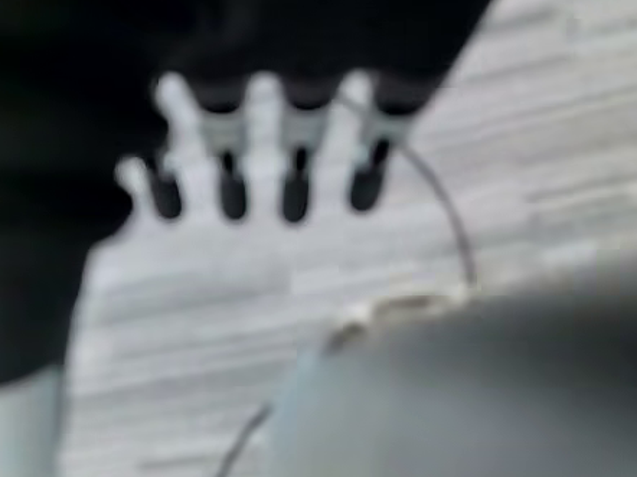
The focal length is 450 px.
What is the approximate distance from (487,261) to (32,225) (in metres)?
0.541

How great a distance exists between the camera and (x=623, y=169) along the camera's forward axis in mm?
561

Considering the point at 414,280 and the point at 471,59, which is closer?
the point at 414,280

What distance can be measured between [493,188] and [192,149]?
0.430 m

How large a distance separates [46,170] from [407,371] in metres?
0.105

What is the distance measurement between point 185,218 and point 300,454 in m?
0.560

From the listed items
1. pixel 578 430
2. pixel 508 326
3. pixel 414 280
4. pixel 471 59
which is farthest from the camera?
pixel 471 59

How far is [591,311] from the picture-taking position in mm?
109

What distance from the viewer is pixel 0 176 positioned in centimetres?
6.1

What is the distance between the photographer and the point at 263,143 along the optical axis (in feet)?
2.236

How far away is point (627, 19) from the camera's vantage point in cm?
63.4

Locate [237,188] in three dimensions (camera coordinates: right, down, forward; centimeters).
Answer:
(-2.6, -1.6, 14.5)

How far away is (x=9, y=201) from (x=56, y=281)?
0.014 meters

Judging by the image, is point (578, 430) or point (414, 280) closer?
point (578, 430)

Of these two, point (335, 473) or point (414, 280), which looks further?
point (414, 280)

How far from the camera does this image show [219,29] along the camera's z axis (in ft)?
0.233

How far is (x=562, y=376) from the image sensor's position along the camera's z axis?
10.1cm

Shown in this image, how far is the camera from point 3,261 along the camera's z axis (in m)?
0.063

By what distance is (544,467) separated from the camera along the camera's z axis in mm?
93

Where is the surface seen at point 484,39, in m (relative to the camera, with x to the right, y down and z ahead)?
(0.216, -0.258, 0.663)

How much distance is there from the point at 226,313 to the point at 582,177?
455 millimetres

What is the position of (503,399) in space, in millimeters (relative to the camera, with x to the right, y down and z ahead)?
(42, 37, 106)

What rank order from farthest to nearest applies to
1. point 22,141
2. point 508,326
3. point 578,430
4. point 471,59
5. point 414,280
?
point 471,59, point 414,280, point 508,326, point 578,430, point 22,141
